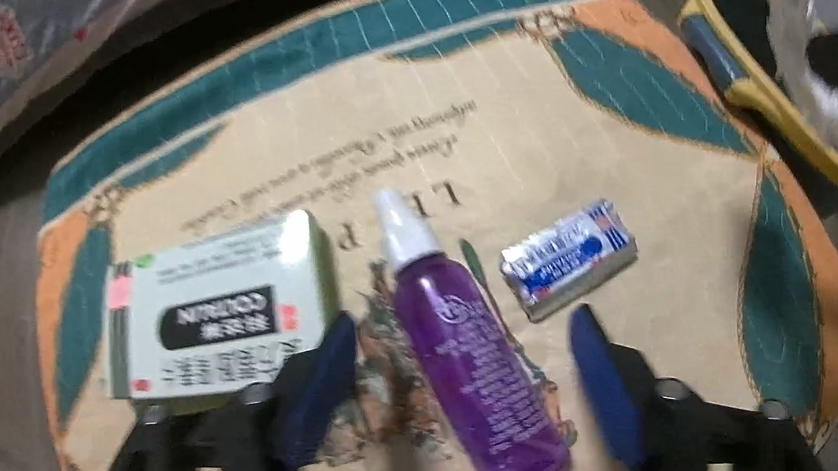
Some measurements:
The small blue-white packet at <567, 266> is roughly 32 mm across.
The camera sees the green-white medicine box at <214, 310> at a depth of 129 mm.
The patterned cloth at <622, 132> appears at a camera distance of 189 mm.
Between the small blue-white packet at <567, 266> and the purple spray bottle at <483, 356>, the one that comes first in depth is the purple spray bottle.
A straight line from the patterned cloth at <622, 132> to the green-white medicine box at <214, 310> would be 212 mm long.
